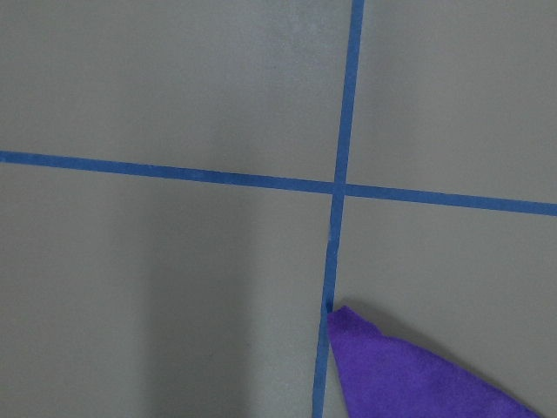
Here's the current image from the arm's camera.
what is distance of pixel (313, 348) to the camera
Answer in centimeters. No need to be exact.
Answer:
34
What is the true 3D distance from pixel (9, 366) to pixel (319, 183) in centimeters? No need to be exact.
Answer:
31
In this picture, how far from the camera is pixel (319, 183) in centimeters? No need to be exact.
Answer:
34
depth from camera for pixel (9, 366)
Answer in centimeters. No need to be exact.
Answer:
34
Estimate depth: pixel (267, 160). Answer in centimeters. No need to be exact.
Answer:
34
